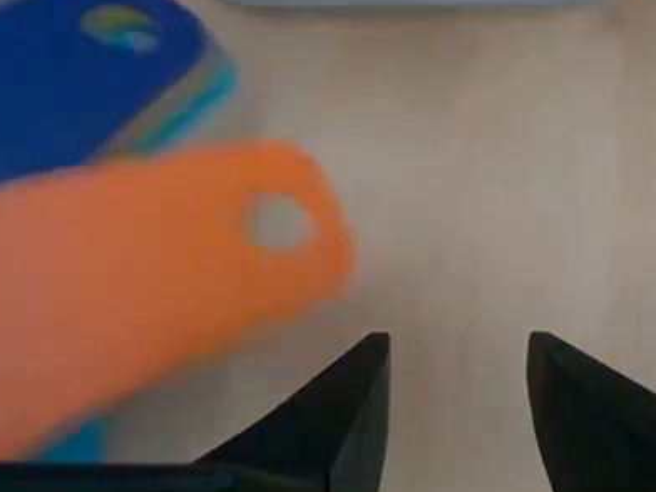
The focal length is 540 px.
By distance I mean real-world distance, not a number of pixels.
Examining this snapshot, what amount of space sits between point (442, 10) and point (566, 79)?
3.9cm

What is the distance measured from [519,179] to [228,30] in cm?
8.8

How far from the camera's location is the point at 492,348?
0.132m

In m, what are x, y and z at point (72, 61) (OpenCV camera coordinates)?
(-0.041, -0.030, 0.095)

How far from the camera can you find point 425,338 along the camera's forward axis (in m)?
0.134

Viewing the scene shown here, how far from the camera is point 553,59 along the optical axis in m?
0.145

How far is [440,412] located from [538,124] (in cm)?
8.1

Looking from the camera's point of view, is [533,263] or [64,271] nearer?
[64,271]

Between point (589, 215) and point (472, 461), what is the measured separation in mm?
71

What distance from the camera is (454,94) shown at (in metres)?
0.145

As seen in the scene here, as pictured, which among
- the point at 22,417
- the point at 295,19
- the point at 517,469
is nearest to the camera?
the point at 22,417

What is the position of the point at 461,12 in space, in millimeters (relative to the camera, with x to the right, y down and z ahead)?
(37, -65, 148)

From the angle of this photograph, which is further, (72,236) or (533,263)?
(533,263)

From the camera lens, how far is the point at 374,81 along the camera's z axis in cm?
14.7

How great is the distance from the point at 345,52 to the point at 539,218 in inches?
2.71

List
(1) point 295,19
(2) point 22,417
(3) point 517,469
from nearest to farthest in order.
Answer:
1. (2) point 22,417
2. (3) point 517,469
3. (1) point 295,19

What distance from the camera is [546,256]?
0.445 ft

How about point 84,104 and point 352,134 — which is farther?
point 352,134

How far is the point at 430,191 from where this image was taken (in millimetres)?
141

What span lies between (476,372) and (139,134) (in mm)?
92

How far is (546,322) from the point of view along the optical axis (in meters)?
0.133

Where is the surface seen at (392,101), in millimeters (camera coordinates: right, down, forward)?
(18, -39, 145)

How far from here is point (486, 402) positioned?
130 millimetres
